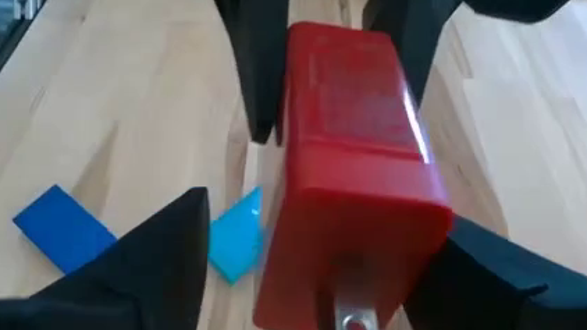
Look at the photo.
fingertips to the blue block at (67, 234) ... 21.7 centimeters
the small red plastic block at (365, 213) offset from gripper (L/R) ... 0.6 centimeters to the right
